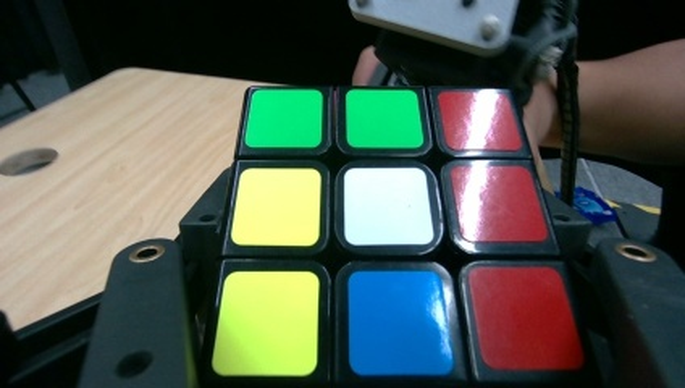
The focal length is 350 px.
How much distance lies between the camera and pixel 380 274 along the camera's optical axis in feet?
0.225

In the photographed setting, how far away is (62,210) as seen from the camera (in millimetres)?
296

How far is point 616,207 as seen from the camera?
134.1 centimetres

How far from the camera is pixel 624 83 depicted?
9.23 inches

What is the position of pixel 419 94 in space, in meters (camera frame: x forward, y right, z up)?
(0.090, 0.020, 0.026)

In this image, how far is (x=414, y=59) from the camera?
12.8 cm

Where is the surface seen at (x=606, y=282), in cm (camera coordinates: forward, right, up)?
(6.3, 4.8, -1.6)

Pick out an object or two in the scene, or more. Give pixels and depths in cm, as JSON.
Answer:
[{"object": "cube", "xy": [388, 235], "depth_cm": 7.3}]

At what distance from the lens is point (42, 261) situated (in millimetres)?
255

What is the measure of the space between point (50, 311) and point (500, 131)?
0.281 meters

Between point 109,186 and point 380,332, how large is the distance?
1.128 feet

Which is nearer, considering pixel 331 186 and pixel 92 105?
pixel 331 186

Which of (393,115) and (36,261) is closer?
(393,115)

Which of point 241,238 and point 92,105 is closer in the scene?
point 241,238

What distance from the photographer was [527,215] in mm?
75

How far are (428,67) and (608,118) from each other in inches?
7.61

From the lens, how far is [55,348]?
0.203 ft

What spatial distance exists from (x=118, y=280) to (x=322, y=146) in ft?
0.163
